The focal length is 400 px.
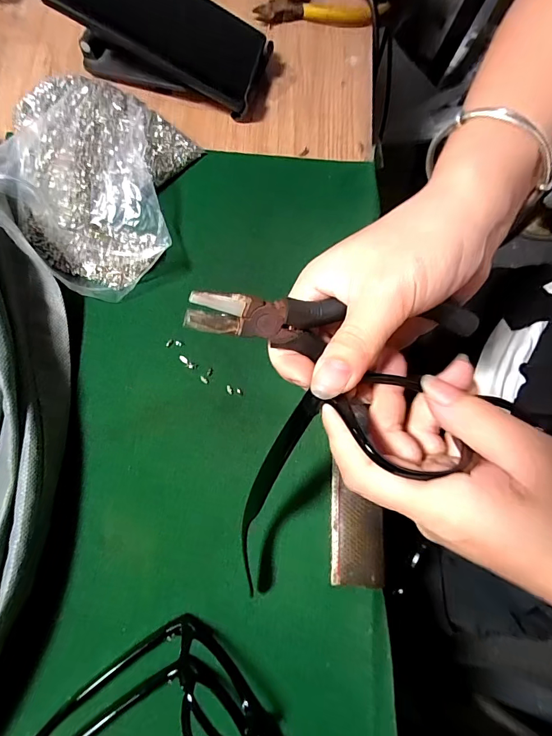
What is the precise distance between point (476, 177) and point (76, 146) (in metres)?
0.27

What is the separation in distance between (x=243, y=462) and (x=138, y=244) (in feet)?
0.59

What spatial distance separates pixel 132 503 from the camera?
25.8 cm

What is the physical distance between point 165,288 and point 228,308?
0.443ft

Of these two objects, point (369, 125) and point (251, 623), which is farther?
point (369, 125)

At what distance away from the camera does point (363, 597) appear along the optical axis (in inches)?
10.30

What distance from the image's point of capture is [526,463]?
0.16 m

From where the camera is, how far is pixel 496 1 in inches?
41.26

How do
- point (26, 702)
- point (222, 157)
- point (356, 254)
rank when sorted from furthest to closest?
point (222, 157), point (26, 702), point (356, 254)

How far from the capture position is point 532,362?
1.081 feet

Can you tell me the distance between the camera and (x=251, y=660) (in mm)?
247

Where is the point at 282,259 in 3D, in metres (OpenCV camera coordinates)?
(0.001, -0.084, 0.313)

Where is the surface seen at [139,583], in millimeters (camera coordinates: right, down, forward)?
(-90, 139, 248)

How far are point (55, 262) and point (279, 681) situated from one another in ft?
1.05

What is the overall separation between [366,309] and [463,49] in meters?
1.40

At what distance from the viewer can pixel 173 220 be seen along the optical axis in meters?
0.31

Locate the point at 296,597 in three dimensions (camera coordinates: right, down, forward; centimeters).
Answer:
(1.0, 14.5, 25.9)

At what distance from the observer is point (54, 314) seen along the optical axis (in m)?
0.26

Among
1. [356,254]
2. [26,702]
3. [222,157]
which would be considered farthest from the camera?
[222,157]

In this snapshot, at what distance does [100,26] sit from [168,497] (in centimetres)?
34.2

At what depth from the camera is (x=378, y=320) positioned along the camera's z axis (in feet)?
0.56

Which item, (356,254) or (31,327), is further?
(31,327)

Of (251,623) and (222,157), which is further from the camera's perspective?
(222,157)
